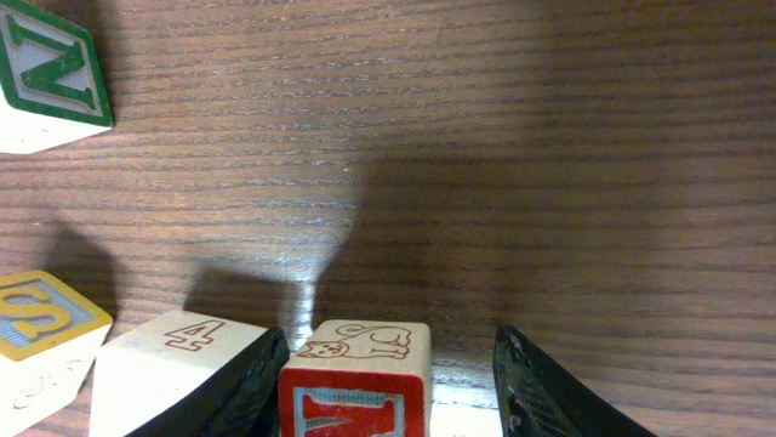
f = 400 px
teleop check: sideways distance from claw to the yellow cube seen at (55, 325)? From here, 89 mm left.
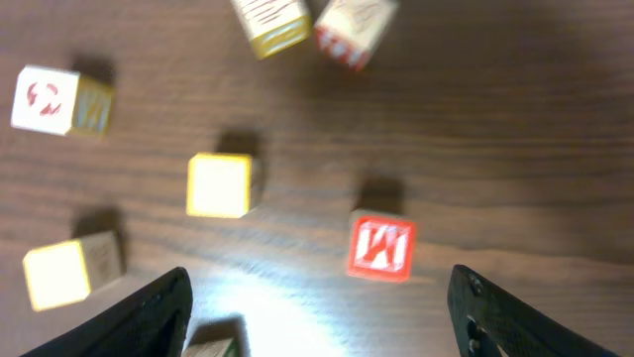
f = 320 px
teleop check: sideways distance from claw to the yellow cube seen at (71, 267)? From here, 127 mm left.
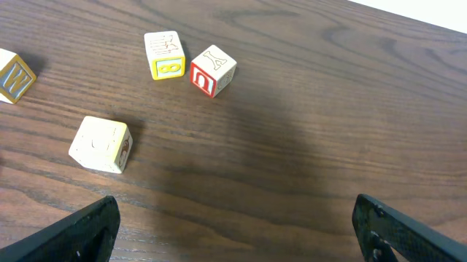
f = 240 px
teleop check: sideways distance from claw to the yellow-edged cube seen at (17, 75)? From here, 165 mm left.
